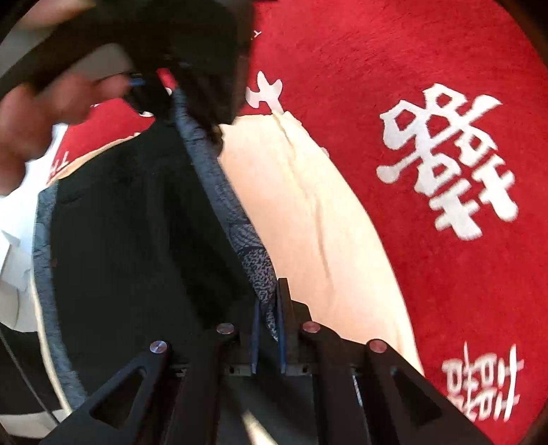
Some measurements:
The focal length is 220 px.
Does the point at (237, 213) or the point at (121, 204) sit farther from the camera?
The point at (121, 204).

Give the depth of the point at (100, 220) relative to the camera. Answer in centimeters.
15.0 centimetres.

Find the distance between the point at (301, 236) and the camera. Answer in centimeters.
26.0 centimetres.

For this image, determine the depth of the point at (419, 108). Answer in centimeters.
19.7 centimetres.

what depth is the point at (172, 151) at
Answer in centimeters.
17.4 centimetres.

